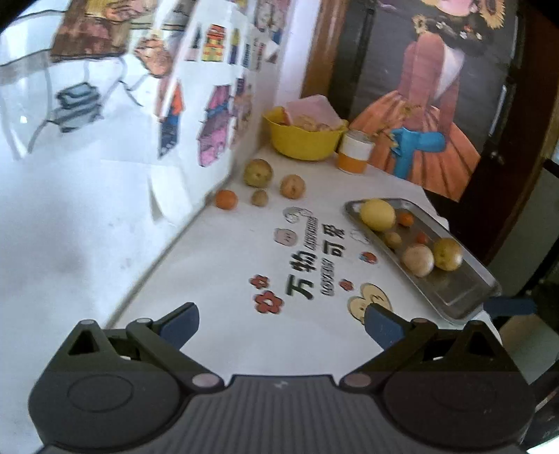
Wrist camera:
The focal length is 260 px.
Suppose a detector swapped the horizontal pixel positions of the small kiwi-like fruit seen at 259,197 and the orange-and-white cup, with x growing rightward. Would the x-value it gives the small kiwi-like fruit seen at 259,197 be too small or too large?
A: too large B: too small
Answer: A
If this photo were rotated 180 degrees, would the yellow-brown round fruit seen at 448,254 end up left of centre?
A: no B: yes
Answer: B
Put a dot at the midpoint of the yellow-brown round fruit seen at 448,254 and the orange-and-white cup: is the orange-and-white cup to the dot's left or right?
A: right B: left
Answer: B
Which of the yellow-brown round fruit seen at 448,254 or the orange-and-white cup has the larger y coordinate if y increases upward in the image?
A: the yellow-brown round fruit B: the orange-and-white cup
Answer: B
